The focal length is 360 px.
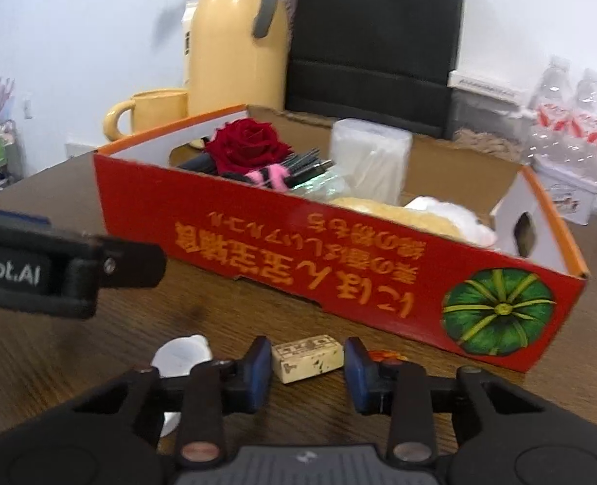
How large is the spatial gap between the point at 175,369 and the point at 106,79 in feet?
3.418

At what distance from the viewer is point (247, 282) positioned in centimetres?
22.7

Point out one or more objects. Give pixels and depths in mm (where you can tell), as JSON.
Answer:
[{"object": "yellow plush", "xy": [385, 211]}, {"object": "red cardboard box", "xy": [307, 250], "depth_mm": 191}, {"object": "small cream block", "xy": [307, 358], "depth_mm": 153}]

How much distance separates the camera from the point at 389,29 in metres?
0.435

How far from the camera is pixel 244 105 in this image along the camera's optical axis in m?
0.407

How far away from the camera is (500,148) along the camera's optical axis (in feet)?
1.360

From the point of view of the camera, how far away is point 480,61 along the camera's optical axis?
48.2 cm

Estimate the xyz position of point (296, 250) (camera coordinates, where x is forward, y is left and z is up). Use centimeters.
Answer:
(19.4, 0.1, -0.4)

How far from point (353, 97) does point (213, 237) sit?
14.91 inches

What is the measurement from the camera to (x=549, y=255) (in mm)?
184

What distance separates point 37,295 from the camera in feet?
0.231

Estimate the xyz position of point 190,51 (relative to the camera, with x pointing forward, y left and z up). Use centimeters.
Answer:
(43.6, 15.0, 26.6)

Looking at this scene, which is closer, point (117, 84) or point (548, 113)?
point (548, 113)

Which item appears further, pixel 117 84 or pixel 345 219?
pixel 117 84

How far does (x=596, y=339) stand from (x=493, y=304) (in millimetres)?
138

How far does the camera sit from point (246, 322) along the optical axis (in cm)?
19.8

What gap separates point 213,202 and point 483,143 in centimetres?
38.5

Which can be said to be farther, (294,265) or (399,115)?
(399,115)
